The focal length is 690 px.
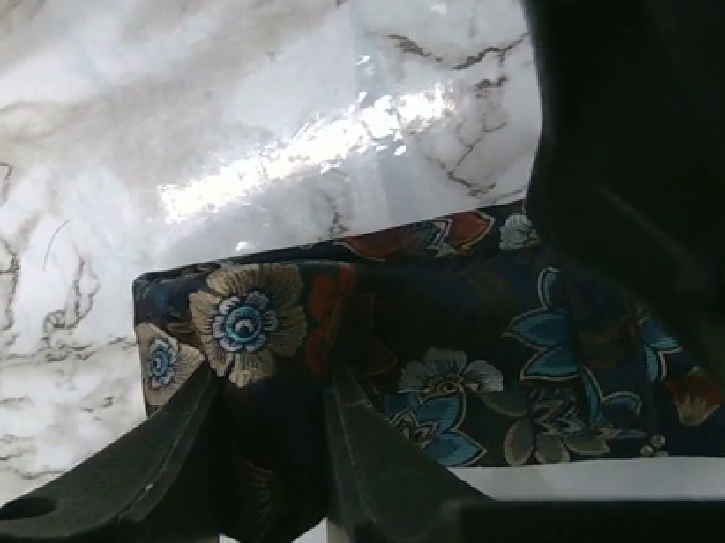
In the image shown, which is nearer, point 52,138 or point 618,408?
point 618,408

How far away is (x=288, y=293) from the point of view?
121mm

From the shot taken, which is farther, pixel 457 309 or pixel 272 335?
pixel 457 309

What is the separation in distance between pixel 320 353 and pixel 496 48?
0.278ft

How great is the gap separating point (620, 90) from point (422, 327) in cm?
9.4

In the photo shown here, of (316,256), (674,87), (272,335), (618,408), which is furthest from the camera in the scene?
(316,256)

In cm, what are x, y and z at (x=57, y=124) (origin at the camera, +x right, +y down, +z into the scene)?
(-8.7, -4.2, 19.1)

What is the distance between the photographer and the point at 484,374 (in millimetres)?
161

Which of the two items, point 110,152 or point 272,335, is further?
point 110,152

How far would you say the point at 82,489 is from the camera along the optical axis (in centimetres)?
7.8

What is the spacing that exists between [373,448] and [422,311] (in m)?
0.07

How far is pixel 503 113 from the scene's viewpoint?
16.4 cm

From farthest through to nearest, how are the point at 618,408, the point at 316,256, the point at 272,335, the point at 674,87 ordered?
the point at 316,256 > the point at 618,408 > the point at 272,335 > the point at 674,87

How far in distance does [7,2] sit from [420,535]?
0.20 m

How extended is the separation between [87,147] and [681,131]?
0.532ft

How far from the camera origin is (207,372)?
134 millimetres

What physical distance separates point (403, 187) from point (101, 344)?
0.10m

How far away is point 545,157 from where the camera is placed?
0.345 feet

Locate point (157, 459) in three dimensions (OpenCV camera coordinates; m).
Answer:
(-0.027, 0.025, 0.090)

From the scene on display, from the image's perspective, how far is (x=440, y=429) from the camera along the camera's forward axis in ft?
0.56

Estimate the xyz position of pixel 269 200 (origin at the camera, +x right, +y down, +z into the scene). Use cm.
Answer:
(-2.5, -1.9, 18.0)

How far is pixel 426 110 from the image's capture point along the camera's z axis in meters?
0.17

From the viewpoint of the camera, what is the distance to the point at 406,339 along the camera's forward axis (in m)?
0.16
